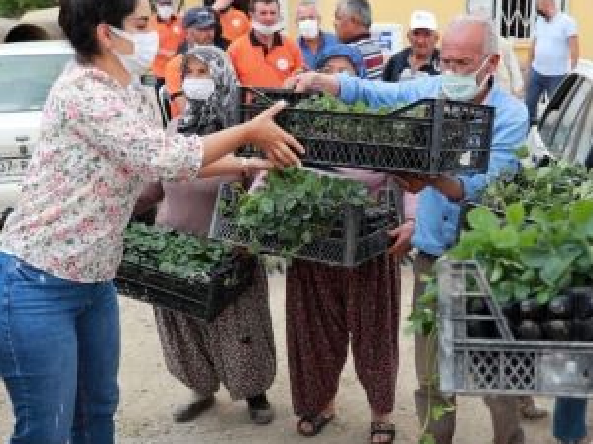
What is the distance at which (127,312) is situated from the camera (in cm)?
646

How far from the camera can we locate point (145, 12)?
2996 millimetres

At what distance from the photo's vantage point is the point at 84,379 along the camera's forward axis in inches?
131

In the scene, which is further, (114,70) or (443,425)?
(443,425)

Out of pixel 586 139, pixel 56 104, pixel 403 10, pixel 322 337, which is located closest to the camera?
pixel 56 104

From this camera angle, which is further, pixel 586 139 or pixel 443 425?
pixel 586 139

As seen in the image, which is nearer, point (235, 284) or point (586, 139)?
point (235, 284)

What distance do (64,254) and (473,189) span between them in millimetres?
1546

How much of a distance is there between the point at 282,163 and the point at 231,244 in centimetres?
100

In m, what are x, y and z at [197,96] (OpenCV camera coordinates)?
(-0.45, -0.58, 4.22)

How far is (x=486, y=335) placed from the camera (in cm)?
180

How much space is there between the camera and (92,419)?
340 cm

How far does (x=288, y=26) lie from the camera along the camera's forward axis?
1703 centimetres

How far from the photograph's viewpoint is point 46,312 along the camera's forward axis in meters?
2.96

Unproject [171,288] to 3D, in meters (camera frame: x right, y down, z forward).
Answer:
(-0.55, 0.29, 4.04)

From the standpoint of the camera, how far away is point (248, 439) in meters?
4.50

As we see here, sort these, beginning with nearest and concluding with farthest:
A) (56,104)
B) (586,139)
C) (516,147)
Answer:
(56,104), (516,147), (586,139)

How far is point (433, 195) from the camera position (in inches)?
149

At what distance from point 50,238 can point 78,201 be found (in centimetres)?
15

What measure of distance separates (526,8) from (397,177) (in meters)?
9.38

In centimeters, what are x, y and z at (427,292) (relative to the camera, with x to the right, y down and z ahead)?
(28, 15, 194)

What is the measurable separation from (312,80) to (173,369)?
71.5 inches

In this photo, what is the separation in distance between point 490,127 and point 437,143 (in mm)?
348
